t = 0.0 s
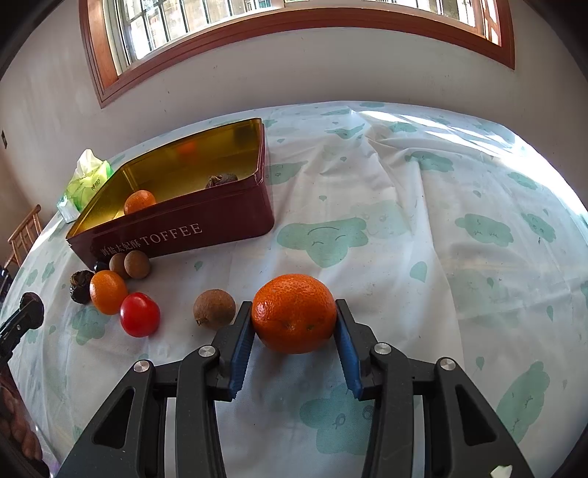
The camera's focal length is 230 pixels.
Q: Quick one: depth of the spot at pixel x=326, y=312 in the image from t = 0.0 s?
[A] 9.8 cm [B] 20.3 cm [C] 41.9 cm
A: [A] 9.8 cm
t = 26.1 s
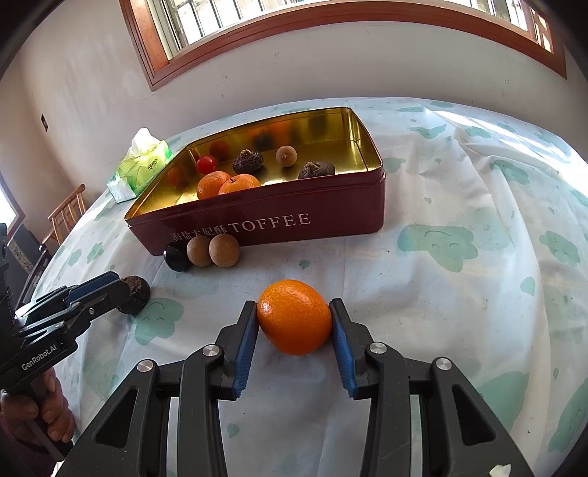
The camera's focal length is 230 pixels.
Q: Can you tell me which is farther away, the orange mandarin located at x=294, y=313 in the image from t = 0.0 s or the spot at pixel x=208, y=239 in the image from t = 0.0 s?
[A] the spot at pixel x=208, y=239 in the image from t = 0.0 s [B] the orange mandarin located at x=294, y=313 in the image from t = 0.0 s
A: [A] the spot at pixel x=208, y=239 in the image from t = 0.0 s
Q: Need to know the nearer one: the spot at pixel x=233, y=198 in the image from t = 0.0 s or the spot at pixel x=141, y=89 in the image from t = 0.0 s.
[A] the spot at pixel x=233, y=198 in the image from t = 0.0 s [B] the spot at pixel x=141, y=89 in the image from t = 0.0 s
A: [A] the spot at pixel x=233, y=198 in the image from t = 0.0 s
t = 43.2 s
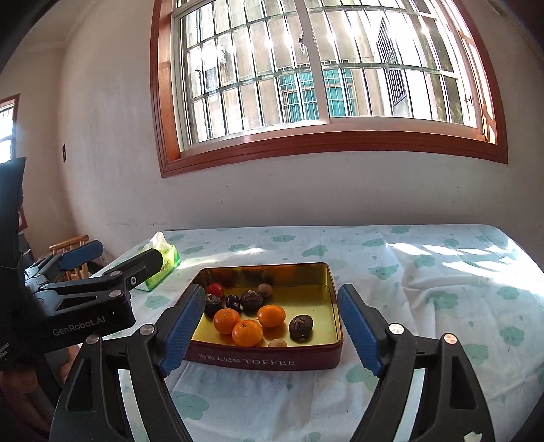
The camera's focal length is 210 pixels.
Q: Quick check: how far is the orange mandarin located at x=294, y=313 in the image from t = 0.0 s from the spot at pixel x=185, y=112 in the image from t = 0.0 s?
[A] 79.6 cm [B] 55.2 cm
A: [A] 79.6 cm
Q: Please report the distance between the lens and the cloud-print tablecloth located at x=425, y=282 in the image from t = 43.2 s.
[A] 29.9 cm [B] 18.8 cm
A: [A] 29.9 cm
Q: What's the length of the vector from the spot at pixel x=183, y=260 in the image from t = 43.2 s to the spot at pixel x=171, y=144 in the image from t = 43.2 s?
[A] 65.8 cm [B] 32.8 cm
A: [A] 65.8 cm
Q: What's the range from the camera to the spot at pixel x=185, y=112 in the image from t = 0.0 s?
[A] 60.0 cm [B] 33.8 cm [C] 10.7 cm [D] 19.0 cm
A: [A] 60.0 cm
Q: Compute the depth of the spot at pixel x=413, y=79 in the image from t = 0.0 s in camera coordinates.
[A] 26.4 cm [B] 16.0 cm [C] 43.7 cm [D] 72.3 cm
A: [C] 43.7 cm
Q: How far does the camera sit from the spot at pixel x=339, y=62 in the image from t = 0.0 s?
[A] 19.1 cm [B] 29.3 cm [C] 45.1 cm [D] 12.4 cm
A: [C] 45.1 cm
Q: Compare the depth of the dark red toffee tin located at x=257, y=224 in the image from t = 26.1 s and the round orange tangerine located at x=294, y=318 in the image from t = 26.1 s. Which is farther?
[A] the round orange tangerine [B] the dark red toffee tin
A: [B] the dark red toffee tin
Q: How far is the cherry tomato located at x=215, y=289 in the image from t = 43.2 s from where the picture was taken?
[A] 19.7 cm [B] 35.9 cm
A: [B] 35.9 cm
